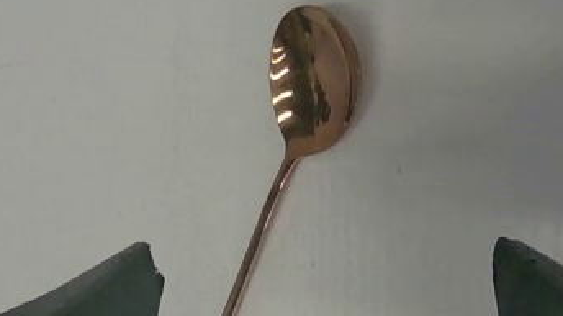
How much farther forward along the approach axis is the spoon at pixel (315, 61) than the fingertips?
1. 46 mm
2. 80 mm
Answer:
2.
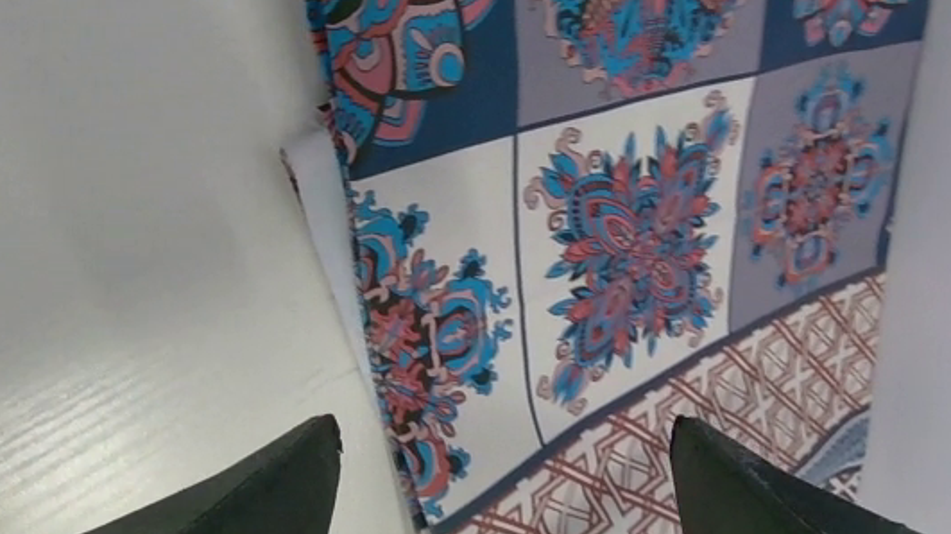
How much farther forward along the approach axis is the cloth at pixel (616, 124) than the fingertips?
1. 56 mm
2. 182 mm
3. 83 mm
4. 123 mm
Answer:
4.
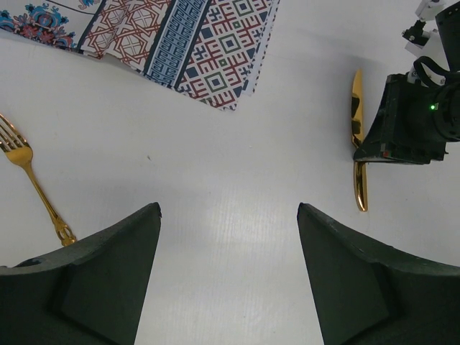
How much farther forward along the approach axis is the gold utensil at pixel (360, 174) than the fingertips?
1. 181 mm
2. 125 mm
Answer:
1.
